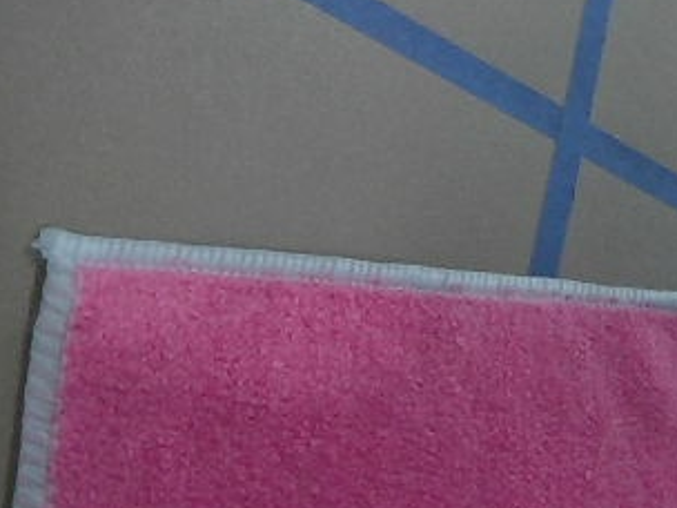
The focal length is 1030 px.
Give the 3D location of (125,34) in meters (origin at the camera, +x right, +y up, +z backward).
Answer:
(-0.045, 0.047, -0.215)

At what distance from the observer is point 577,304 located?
0.928 ft

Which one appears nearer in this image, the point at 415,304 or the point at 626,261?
the point at 415,304

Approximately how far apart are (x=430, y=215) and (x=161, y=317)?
0.251 feet

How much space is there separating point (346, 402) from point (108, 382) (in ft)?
0.19

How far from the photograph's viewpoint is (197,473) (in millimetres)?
221

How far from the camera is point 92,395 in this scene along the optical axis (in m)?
0.21

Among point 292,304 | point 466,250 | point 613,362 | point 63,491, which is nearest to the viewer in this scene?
point 63,491

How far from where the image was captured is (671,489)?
0.30m

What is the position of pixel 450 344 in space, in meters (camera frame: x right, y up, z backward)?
(0.027, -0.022, -0.257)

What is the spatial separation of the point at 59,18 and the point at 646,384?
0.614 ft

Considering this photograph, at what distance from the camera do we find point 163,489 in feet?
0.71

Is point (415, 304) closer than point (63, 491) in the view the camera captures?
No

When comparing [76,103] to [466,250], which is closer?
[76,103]

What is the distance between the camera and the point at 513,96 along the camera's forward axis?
0.903 ft

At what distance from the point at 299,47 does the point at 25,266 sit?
0.08 m

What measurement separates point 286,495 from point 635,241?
129mm

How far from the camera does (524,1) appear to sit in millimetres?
279

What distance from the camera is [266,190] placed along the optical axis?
0.23m

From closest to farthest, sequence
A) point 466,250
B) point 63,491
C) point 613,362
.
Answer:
1. point 63,491
2. point 466,250
3. point 613,362

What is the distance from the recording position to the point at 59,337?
0.20 metres

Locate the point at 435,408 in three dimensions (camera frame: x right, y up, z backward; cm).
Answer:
(2.3, -3.7, -25.4)

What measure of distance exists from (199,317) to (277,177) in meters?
0.04
